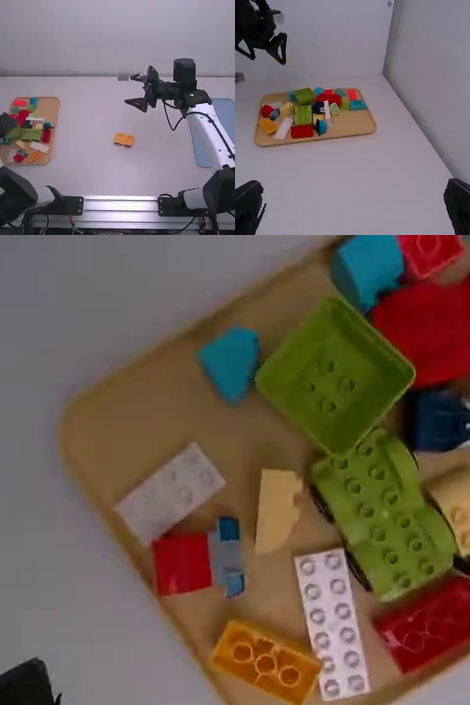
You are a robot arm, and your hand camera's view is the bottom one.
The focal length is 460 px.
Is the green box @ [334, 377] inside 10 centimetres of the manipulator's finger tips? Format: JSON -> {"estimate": false}
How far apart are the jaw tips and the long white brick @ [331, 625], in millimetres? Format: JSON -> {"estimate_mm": 198}
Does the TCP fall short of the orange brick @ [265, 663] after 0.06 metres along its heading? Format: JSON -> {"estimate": true}
